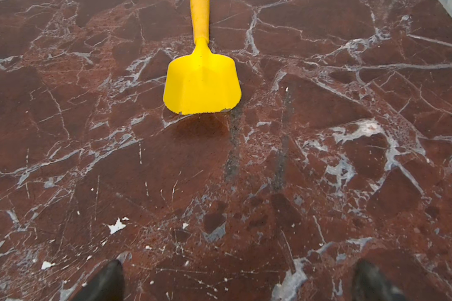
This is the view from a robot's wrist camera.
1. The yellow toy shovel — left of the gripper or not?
Yes.
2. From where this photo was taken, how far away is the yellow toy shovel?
~0.276 m.
